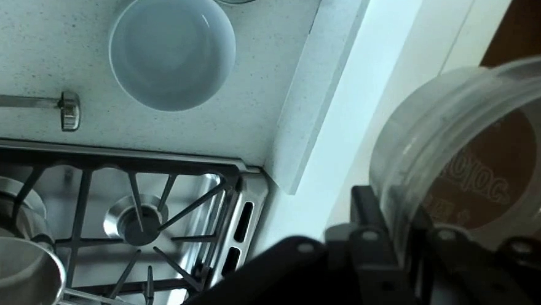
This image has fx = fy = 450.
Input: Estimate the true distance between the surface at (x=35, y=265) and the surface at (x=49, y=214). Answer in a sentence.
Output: They're about 79 mm apart.
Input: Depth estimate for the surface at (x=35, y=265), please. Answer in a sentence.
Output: The camera is 703 mm from the surface at (x=35, y=265).
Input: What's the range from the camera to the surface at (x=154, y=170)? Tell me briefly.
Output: About 753 mm from the camera.
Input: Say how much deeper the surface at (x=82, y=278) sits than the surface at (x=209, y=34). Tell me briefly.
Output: 117 mm.
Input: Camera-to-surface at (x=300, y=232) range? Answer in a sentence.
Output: Its depth is about 821 mm.
